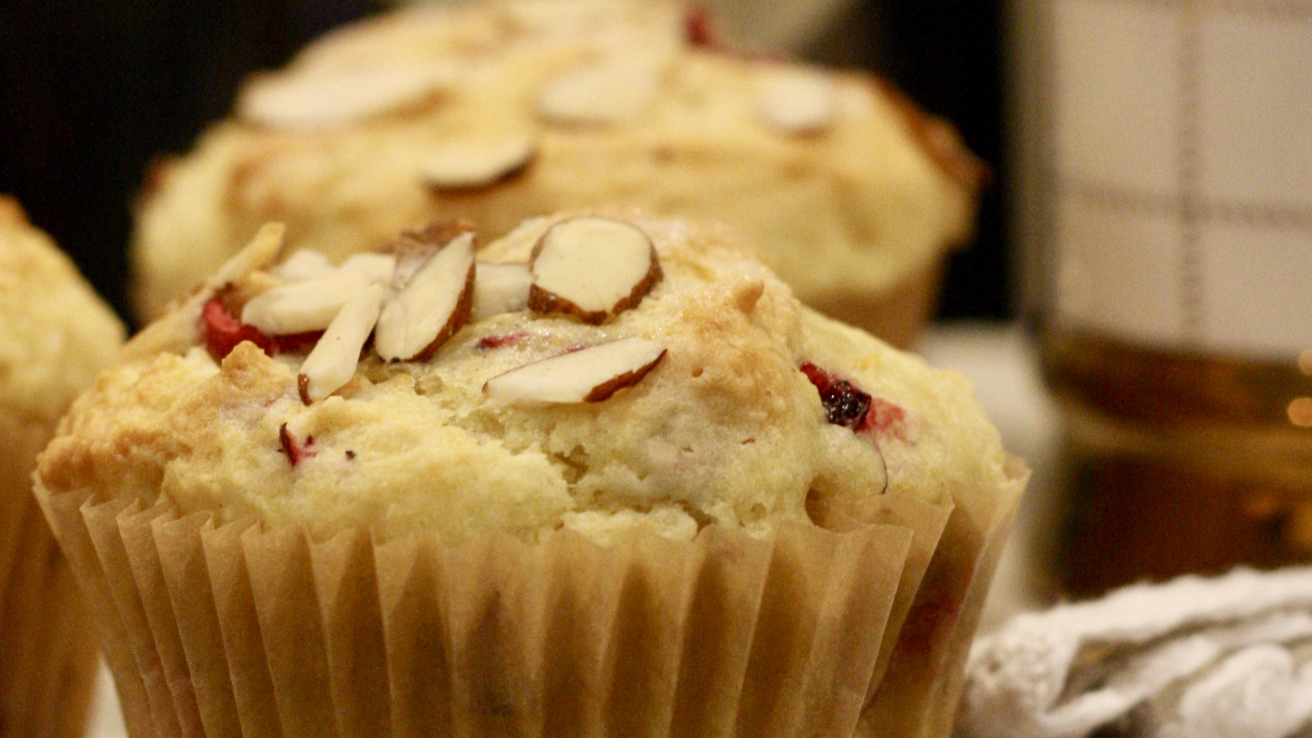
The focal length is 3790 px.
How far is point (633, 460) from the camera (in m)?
0.263
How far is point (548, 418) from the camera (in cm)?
26.5
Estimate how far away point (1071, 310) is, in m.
0.356
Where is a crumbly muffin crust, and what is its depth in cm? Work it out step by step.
Pixel: (523, 458)
Opposite edges: (61, 424), (977, 410)
Apparent span = √((977 − 61)² + (424 − 410)²) = 916 px
True span ≈ 6.5 cm
Depth = focal length × true span ÷ apparent span = 3790 × 6.5 ÷ 916 = 26.9 cm
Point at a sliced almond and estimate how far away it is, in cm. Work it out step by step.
Pixel: (339, 96)
Opposite edges: (236, 110), (451, 79)
Apparent span = √((451 − 236)² + (110 − 79)²) = 217 px
True span ≈ 2.1 cm
Depth = focal length × true span ÷ apparent span = 3790 × 2.1 ÷ 217 = 36.7 cm
